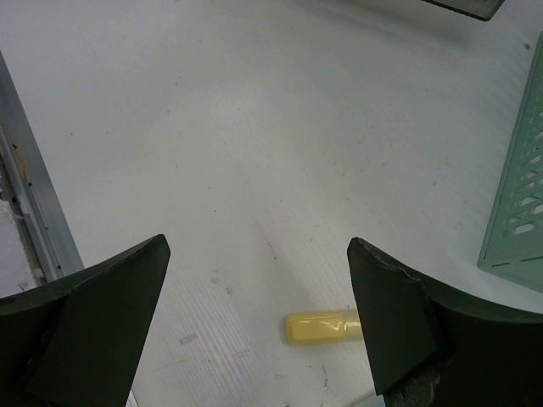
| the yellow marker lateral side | right |
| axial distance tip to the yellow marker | 10 mm |
